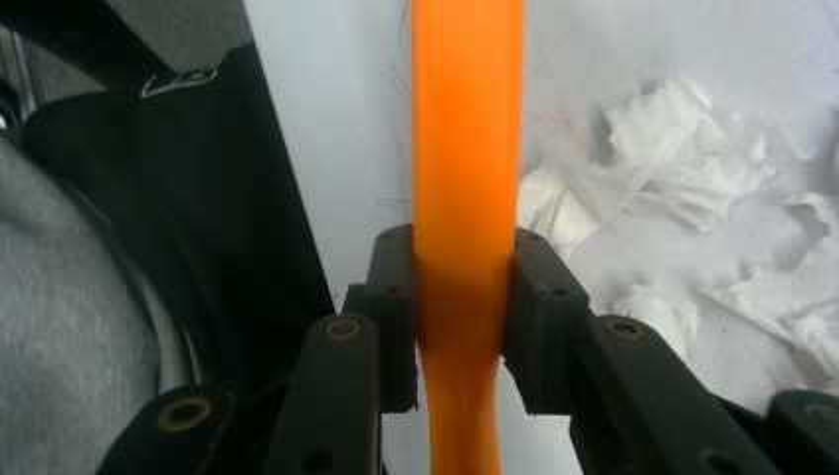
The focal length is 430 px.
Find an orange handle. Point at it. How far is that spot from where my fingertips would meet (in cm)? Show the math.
Where the fingertips would meet: at (452, 262), depth ≈ 11.2 cm
Orange handle: at (467, 30), depth ≈ 7.8 cm
Forward = object depth - fingertip depth = 7.8 - 11.2 = -3.4 cm
Right of the fingertips ≈ 0.0 cm
Down from the fingertips ≈ -4.4 cm
Total distance = √(forward² + right² + down²) = √((-3.4)² + 0.0² + (-4.4)²) = 5.6 cm
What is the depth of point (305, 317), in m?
0.276
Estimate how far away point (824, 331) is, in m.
0.141
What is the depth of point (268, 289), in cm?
27.9
